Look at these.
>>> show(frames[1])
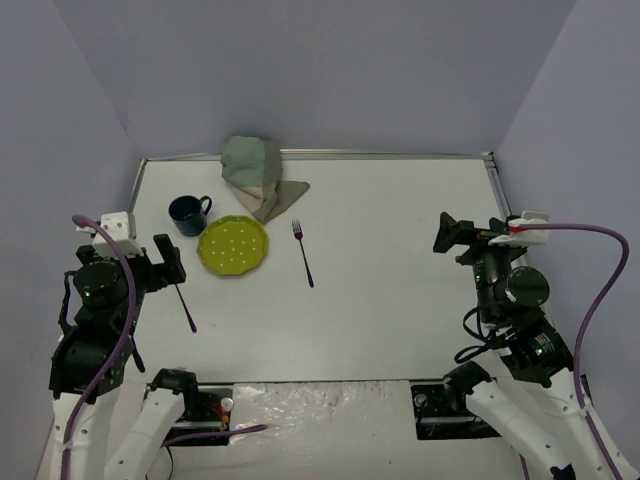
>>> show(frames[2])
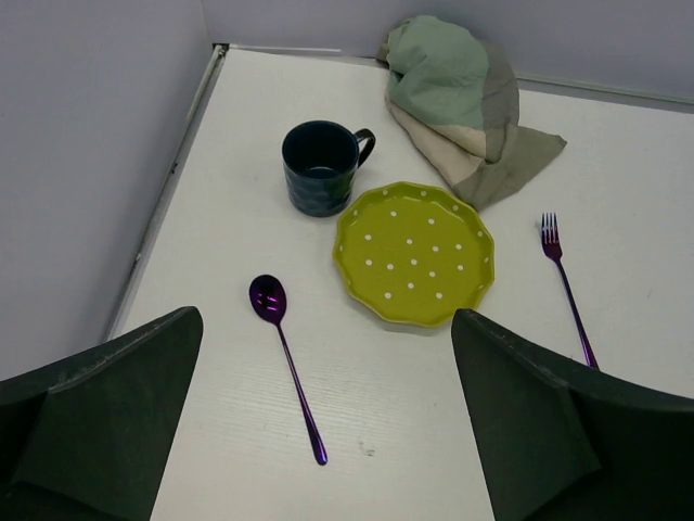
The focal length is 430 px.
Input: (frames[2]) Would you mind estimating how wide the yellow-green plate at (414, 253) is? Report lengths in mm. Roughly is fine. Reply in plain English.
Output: The true width of the yellow-green plate at (414, 253) is 189 millimeters.
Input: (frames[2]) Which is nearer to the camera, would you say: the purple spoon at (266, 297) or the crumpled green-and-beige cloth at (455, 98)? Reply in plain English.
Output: In the comparison between the purple spoon at (266, 297) and the crumpled green-and-beige cloth at (455, 98), the closer to the camera is the purple spoon.
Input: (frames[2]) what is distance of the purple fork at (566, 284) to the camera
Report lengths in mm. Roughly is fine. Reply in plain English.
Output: The purple fork at (566, 284) has a depth from the camera of 508 millimeters.
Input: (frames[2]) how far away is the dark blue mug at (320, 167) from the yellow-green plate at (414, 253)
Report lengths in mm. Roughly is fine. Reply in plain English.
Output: As the crow flies, the yellow-green plate at (414, 253) to the dark blue mug at (320, 167) is 164 millimeters.
